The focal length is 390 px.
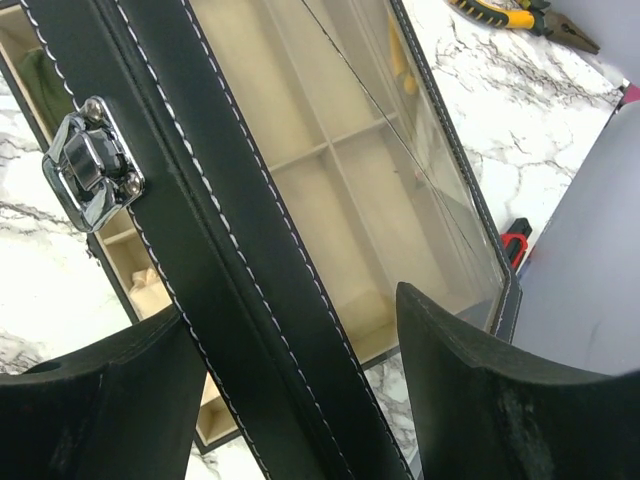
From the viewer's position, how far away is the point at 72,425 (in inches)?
2.57

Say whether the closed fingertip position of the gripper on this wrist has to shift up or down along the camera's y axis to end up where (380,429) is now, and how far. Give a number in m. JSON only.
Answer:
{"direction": "down", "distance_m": 0.039}

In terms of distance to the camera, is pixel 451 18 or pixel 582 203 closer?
pixel 451 18

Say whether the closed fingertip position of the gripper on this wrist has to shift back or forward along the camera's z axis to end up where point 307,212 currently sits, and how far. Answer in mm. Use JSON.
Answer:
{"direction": "forward", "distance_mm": 166}

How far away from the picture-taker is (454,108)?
35.9cm

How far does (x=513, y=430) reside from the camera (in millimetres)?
63

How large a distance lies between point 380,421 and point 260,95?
25.7cm

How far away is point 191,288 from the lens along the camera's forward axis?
0.107 meters

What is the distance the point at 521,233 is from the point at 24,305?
1.393 feet

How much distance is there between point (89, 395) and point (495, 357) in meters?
0.078

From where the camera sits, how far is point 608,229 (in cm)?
33.8

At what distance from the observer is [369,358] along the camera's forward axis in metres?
0.305

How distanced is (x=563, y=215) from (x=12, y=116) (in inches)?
19.31

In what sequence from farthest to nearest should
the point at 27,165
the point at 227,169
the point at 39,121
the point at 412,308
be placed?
the point at 27,165 → the point at 39,121 → the point at 412,308 → the point at 227,169

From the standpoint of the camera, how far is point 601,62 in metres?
0.383

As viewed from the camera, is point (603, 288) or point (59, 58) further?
point (603, 288)

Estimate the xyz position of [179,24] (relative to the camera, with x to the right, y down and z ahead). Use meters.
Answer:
(-0.037, -0.056, 0.100)

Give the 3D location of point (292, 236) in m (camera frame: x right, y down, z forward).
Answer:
(-0.009, -0.002, 0.112)

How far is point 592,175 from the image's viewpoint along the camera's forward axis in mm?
385

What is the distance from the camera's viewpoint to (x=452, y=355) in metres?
0.090

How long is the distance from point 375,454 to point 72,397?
0.293 feet

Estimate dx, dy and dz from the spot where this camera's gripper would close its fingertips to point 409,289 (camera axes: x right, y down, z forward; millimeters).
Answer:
(37, -3, -9)

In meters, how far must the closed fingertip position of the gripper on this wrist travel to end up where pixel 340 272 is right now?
0.178

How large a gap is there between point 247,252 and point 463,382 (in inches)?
2.42

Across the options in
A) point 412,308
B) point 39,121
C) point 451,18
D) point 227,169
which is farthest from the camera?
point 451,18

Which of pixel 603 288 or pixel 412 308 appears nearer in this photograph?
pixel 412 308

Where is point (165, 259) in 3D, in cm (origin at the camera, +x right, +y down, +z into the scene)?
(-4.3, 0.5, 10.6)
